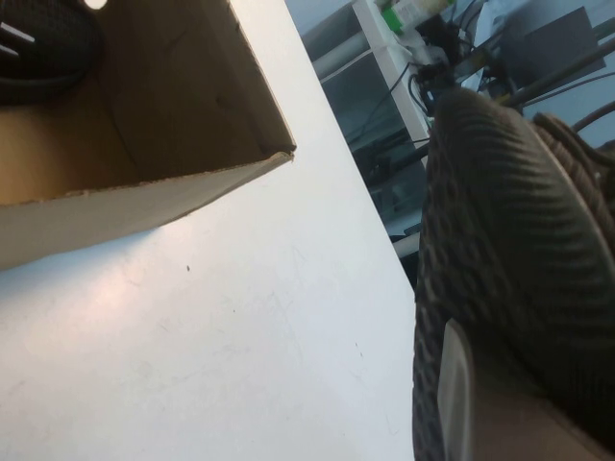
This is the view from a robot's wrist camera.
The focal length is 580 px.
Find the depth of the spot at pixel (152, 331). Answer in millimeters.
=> 378 millimeters
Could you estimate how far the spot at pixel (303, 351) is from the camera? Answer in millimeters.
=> 506 millimeters
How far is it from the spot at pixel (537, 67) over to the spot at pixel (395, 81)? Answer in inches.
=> 19.6 inches
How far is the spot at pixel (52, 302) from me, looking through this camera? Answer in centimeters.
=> 32.9 centimeters
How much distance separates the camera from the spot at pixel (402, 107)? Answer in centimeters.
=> 119.2 centimeters
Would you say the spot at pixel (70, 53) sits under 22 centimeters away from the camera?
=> no
